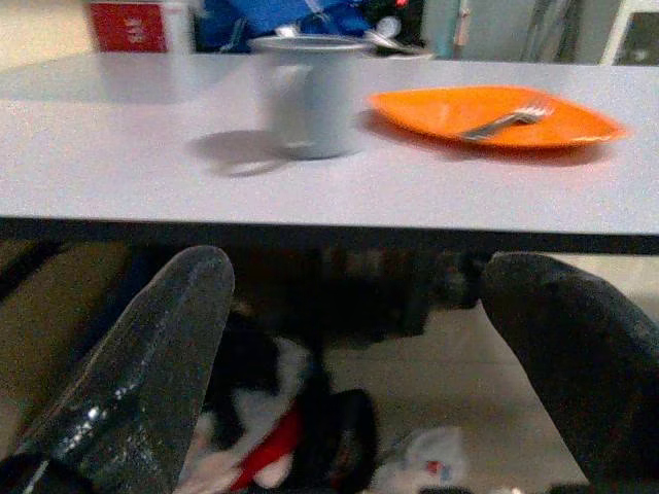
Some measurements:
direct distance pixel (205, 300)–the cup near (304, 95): 9.4 inches
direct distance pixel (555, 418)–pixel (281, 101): 10.3 inches
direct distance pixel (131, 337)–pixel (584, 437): 3.0 inches
